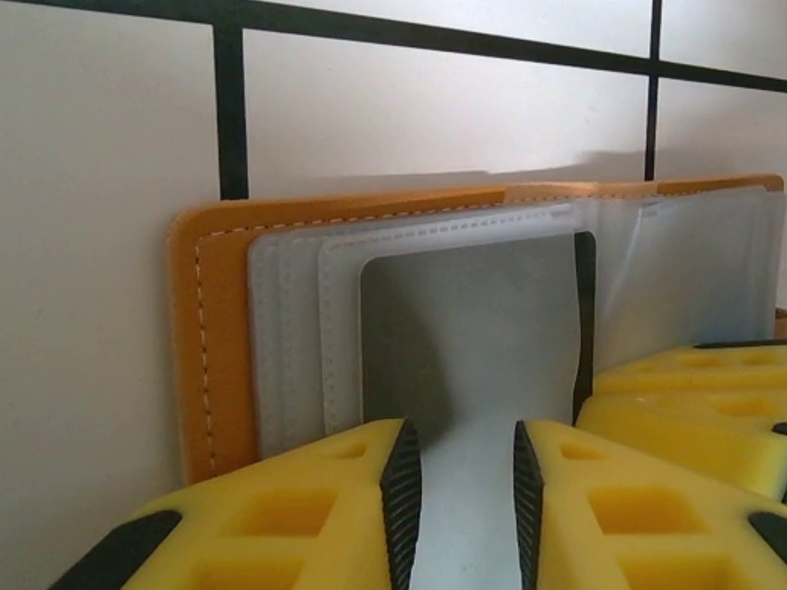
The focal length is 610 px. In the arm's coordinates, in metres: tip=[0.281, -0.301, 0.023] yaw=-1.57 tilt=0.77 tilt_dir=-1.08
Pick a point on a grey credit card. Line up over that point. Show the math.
Grey credit card: pixel (465, 330)
Spot straight below the gripper: (427, 426)
Error right in the image ≈ 0.008 m
Error up in the image ≈ 0.015 m
Image right, in the arm's axes = (cos(yaw), sin(yaw)) = (cos(-1.57), sin(-1.57)) = (0.001, -1.000)
Image up, in the arm's axes = (-sin(yaw), cos(yaw)) = (1.000, 0.001)
Move = error right × image right + error up × image up = 0.008 × (0.001, -1.000) + 0.015 × (1.000, 0.001) = (0.015, -0.008) m
Goal = tip + move = (0.281, -0.301) + (0.015, -0.008) = (0.296, -0.309) m
Length of the move = √(0.015² + (-0.008)²) = 0.017 m
Already lined up (within 0.02 m)? 0.017 < 0.02, so yes
